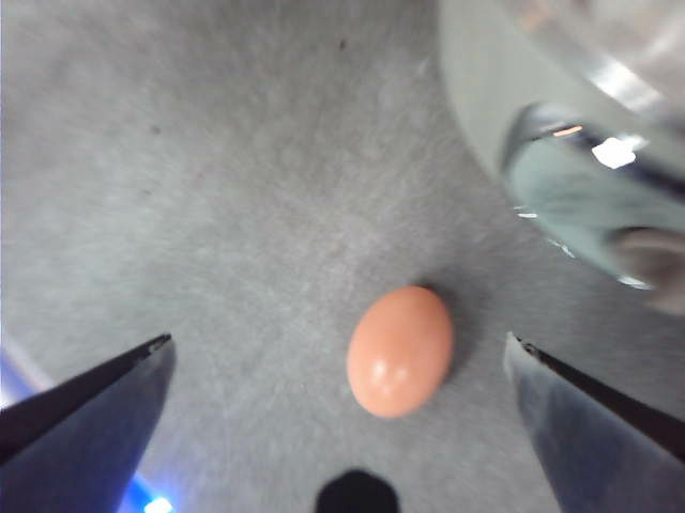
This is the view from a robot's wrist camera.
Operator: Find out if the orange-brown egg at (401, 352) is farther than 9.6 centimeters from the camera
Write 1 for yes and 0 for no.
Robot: 1
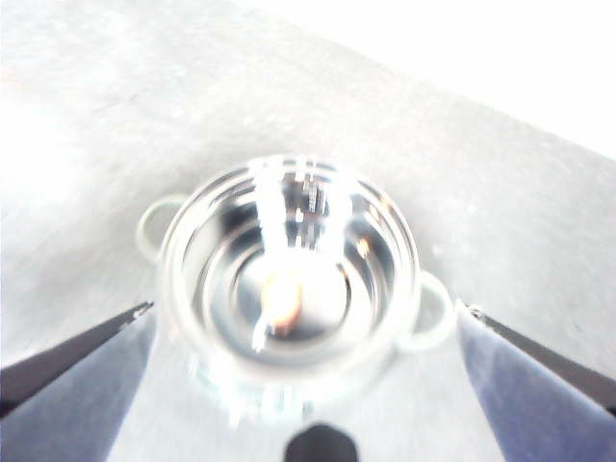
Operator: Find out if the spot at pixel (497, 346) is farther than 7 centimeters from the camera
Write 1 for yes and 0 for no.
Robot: 1
